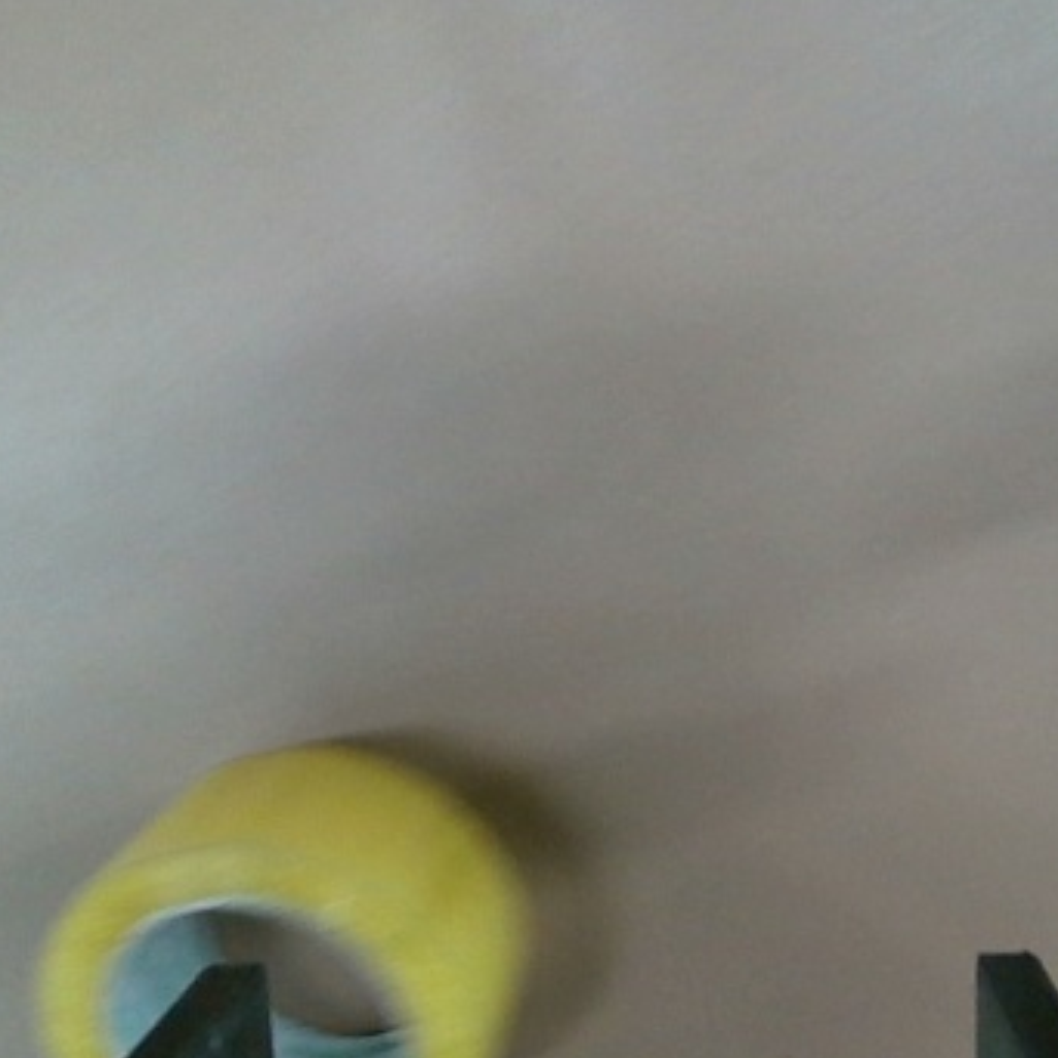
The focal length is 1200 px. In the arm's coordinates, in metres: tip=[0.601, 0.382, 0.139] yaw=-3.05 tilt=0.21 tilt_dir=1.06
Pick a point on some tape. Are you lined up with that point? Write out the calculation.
Tape: at (304, 976)
Where the gripper would land: (726, 621)
Error right in the image: about -0.110 m
Error up in the image: about -0.095 m
Image right, in the arm's axes = (cos(yaw), sin(yaw)) = (cos(-3.05), sin(-3.05)) = (-0.996, -0.091)
Image up, in the arm's axes = (-sin(yaw), cos(yaw)) = (0.091, -0.996)
Move = error right * image right + error up * image up = -0.110 * (-0.996, -0.091) + (-0.095) * (0.091, -0.996) = (0.101, 0.105) m
Goal = tip + move = (0.601, 0.382) + (0.101, 0.105) = (0.702, 0.487) m
Distance to move = sqrt(0.101^2 + 0.105^2) = 0.146 m
Lined up (within 0.02 m)? 0.146 >= 0.02, so no
